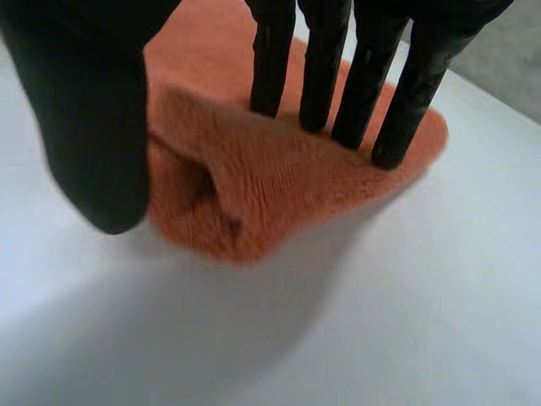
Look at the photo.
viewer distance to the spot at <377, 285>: 16 cm
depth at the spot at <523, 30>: 50 cm
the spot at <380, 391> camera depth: 12 cm
